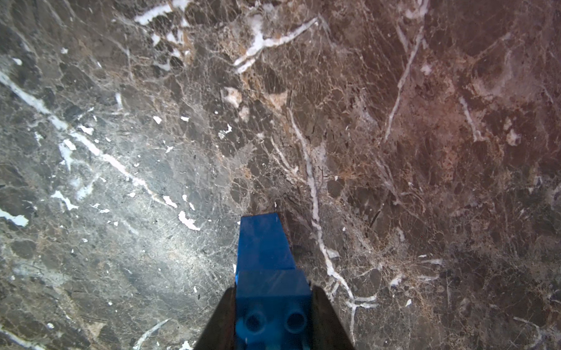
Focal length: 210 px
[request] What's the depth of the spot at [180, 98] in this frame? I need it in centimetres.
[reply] 15.5 centimetres
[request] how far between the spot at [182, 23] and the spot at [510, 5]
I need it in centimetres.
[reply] 26.1 centimetres
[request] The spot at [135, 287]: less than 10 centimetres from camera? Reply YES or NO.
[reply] NO
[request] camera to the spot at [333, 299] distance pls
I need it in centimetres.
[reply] 20.9 centimetres
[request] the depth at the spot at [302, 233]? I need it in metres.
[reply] 0.191 metres
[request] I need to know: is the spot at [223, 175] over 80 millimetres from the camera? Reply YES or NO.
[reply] YES
